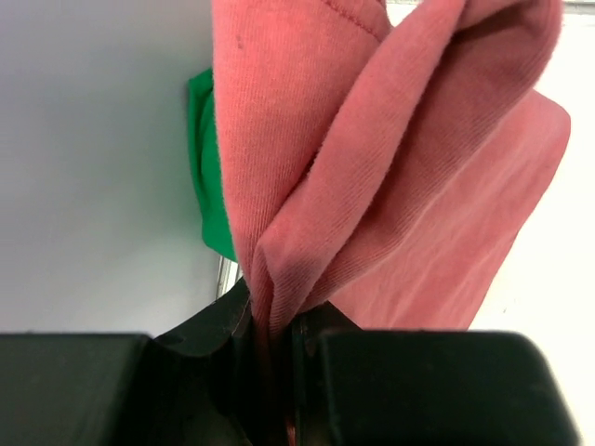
Q1. how much behind point x=90, y=229 is the bright green t-shirt at x=209, y=177
Answer in centimetres. Reply in plain English.
A1. The difference in camera distance, the bright green t-shirt at x=209, y=177 minus point x=90, y=229, is 10.2 cm.

Q2. how much behind point x=343, y=20 is point x=562, y=292
Answer in centimetres. Reply in plain English.
A2. The difference in camera distance, point x=562, y=292 minus point x=343, y=20, is 23.1 cm.

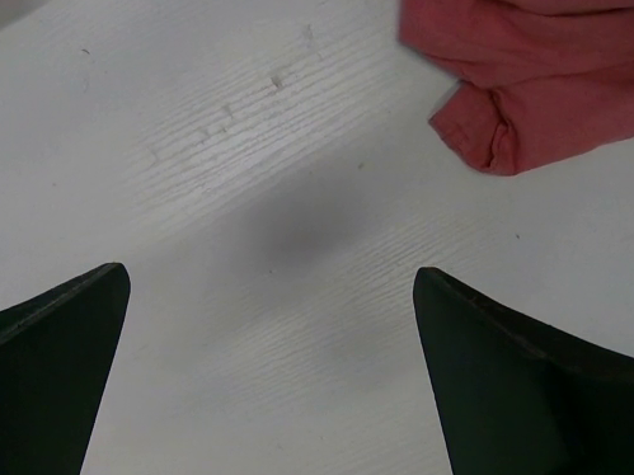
Q3. how much behind the red shirt at x=549, y=23 is point x=242, y=400
Answer in centimetres. Reply in plain English.
A3. The difference in camera distance, point x=242, y=400 minus the red shirt at x=549, y=23, is 5.9 cm.

